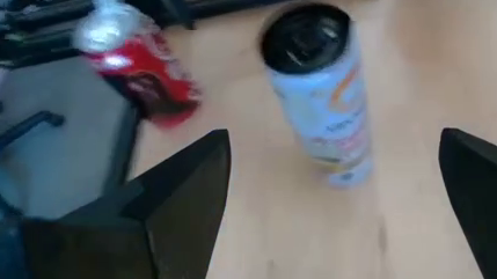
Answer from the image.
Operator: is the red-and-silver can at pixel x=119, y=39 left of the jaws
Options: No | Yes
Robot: Yes
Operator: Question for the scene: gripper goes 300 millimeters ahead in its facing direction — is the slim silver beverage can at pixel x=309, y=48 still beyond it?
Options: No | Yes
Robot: No
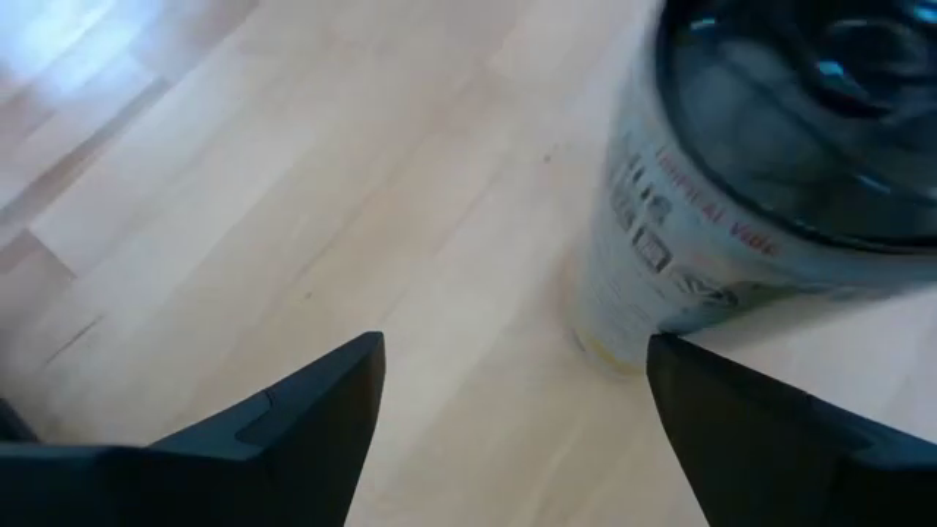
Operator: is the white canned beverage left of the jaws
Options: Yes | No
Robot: No
